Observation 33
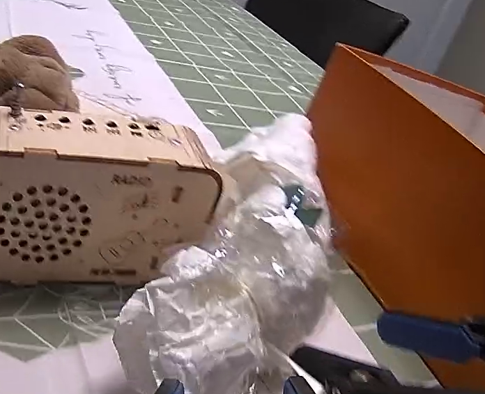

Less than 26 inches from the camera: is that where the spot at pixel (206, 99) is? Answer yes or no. Yes
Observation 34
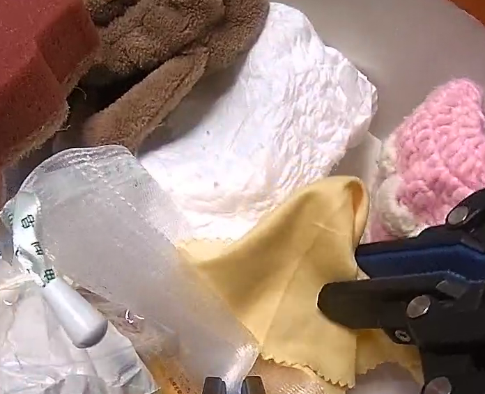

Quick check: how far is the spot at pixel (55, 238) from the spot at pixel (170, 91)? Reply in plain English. Around 3.2 inches.
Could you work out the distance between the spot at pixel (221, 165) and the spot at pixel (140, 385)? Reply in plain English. I get 3.6 inches.
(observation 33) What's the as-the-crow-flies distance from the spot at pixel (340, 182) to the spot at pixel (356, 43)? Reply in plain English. Close to 20.1 inches.
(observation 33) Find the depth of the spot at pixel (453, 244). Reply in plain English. It's about 10.7 inches away.
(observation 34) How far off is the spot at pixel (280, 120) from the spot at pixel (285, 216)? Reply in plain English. The distance is about 2.1 inches.
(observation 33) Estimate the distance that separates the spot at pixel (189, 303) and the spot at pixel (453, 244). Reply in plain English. About 6.8 inches apart.
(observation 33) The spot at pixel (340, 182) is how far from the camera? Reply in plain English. Close to 13.8 inches.
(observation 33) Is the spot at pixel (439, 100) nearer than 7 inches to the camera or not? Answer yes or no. No
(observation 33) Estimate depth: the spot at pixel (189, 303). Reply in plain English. That's 6.5 inches.
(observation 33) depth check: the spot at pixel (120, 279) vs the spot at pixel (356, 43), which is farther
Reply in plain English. The spot at pixel (356, 43) is deeper.
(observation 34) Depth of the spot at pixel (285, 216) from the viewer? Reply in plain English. That's 6.1 inches.
